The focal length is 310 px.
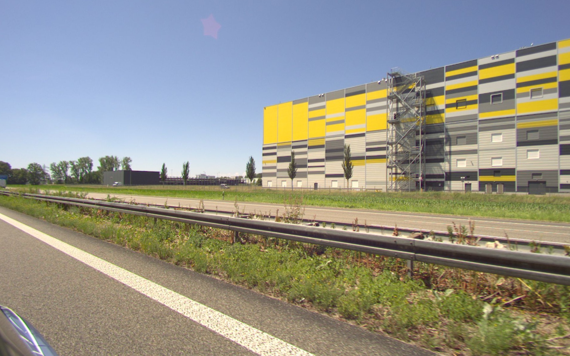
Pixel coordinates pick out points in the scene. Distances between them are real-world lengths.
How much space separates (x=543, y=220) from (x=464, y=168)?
57194mm

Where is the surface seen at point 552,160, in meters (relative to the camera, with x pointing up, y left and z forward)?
(3.11, -49.60, 59.15)

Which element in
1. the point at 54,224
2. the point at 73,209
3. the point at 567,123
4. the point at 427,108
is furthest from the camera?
the point at 427,108

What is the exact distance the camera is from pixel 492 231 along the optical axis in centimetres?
1129

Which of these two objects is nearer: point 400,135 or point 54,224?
point 54,224

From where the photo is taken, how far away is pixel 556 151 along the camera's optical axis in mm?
58808

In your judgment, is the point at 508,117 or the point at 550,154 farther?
the point at 508,117

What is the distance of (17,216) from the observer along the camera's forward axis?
527 inches

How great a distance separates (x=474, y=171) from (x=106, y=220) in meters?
73.0

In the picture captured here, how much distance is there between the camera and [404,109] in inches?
3048

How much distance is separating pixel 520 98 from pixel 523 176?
49.1 feet

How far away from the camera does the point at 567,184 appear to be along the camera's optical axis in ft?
190

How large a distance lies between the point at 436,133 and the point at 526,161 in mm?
17452

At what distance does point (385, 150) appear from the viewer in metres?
80.1

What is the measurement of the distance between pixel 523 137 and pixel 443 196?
80.7 feet

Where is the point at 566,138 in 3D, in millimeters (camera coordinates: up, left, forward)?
(6908, -51109, 57959)

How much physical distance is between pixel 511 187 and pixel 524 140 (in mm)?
9172

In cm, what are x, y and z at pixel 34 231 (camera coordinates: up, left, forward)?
(-156, 747, 919)

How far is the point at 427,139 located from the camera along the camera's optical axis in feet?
241

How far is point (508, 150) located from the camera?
6349cm

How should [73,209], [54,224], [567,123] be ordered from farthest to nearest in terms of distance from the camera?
[567,123] → [73,209] → [54,224]

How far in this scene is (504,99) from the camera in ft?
211

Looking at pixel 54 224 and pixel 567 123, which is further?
pixel 567 123
